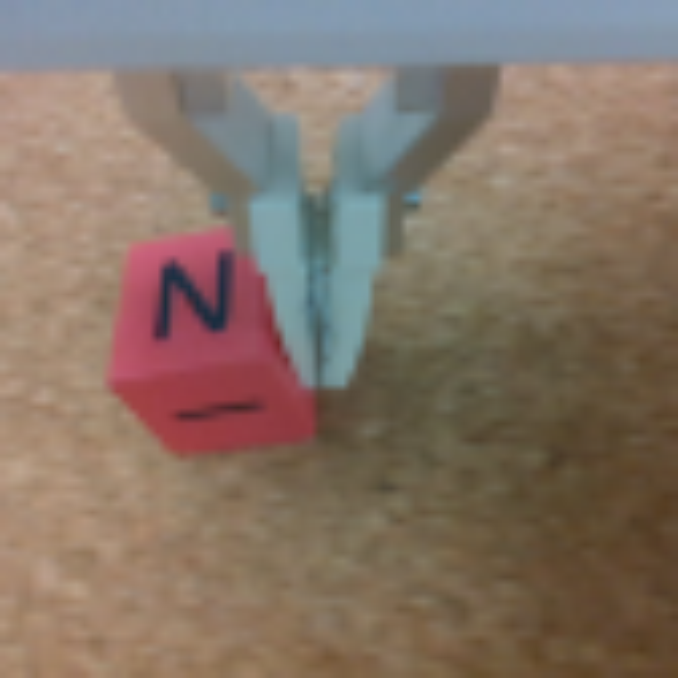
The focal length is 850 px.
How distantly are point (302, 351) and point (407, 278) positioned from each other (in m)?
0.042

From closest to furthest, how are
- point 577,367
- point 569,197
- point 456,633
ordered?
point 456,633 → point 577,367 → point 569,197

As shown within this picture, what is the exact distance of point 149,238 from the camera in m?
0.231

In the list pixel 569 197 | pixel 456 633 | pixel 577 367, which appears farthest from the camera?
pixel 569 197

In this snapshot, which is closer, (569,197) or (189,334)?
(189,334)

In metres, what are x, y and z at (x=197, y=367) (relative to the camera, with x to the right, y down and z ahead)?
(-0.028, 0.005, 0.159)

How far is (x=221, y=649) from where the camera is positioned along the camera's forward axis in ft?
0.553

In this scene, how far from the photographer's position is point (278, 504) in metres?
0.182

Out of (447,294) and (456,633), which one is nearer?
(456,633)

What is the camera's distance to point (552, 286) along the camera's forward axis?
19.8 centimetres

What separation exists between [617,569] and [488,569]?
0.024m

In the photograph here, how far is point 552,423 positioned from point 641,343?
27 millimetres

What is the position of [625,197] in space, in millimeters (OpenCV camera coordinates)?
(67, -35, 207)

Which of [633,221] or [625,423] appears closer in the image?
[625,423]

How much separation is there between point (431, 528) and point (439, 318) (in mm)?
51

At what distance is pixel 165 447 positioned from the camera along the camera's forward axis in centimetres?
18.8

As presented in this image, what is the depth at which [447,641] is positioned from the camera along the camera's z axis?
0.161 meters

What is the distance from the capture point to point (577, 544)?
16.5cm

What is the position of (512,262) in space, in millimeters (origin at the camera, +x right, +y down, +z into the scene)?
(40, -19, 204)

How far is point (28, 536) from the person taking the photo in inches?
7.50

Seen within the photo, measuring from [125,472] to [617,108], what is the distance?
0.153 meters

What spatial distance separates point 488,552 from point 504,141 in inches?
4.37

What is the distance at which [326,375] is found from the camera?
243 mm
